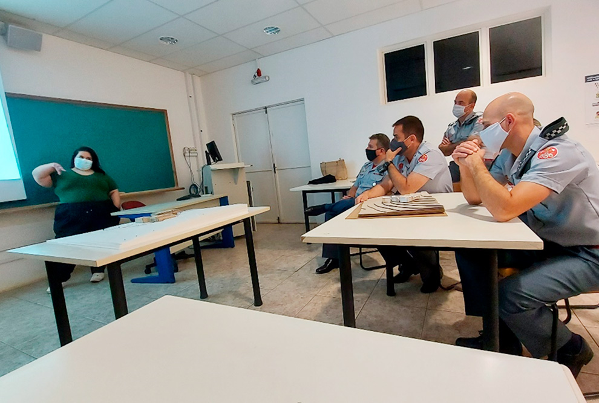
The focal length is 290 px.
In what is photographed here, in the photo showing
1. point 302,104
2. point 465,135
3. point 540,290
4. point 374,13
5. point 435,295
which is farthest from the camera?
point 302,104

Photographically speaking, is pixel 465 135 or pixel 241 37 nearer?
pixel 465 135

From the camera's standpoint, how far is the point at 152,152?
436cm

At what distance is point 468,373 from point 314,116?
173 inches

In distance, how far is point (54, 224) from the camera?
3062mm

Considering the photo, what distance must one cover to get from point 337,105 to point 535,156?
3480mm

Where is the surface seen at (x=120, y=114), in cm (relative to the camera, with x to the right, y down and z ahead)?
(-244, -119, 399)

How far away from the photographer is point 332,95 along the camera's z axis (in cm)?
434

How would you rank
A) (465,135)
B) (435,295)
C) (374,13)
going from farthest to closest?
1. (374,13)
2. (465,135)
3. (435,295)

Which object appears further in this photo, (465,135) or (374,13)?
(374,13)

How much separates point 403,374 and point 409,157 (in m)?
1.99

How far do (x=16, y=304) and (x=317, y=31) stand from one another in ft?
14.7

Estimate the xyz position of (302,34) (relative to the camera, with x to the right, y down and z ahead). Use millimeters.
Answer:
(46, -2302, 4008)

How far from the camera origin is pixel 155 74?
14.9 feet

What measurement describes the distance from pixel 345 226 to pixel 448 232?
42 centimetres

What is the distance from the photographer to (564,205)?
1.10 metres

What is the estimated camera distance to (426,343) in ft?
1.56

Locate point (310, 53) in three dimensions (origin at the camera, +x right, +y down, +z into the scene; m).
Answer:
(0.17, -2.23, 4.39)

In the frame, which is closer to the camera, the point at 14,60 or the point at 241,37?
the point at 14,60

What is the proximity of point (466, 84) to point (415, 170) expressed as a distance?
2.40 metres

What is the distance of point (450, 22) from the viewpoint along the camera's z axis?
11.5ft

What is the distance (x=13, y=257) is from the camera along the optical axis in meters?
3.04

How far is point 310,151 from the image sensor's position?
4.63 metres
